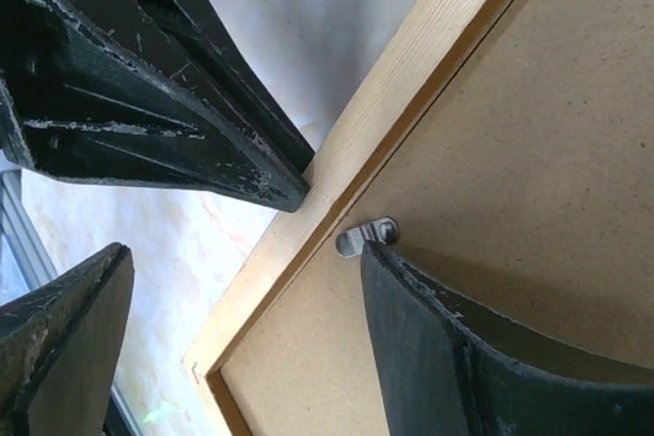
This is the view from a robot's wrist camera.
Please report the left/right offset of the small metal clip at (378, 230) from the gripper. Right: 3.6 centimetres
